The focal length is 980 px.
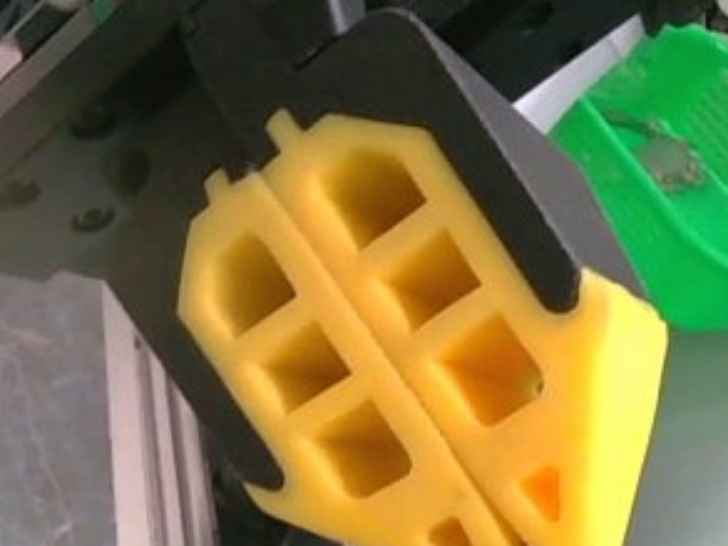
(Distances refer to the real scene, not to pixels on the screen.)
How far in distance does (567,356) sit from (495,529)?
2.2 cm

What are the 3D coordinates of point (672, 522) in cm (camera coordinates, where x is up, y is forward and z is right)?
(-16.1, 63.0, 19.9)

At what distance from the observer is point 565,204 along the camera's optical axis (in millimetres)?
117

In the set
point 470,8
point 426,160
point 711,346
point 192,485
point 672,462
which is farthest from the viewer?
point 711,346

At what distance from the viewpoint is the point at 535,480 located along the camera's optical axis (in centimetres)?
11.3

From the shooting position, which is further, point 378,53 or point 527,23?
point 527,23

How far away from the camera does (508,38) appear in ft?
0.51

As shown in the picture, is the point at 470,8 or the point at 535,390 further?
the point at 470,8

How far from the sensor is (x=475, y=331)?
0.11 m

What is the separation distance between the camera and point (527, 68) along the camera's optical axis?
16.4cm

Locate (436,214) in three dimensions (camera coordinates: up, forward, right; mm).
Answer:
(7, 113, 8)

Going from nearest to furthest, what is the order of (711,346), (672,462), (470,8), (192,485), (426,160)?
1. (426,160)
2. (470,8)
3. (192,485)
4. (672,462)
5. (711,346)

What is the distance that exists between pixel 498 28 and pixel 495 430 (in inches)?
2.72

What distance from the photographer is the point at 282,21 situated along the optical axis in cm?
11.8

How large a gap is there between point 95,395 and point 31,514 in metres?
0.09

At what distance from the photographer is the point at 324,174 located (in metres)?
0.12

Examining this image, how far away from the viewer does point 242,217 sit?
0.12m

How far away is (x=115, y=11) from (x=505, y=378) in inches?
2.88

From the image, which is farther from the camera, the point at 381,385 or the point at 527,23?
the point at 527,23

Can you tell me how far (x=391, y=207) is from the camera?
0.12 metres

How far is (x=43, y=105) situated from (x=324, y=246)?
0.05 metres

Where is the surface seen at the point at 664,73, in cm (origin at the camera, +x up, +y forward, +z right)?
(20.6, 101.1, 30.9)

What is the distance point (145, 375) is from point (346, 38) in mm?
511
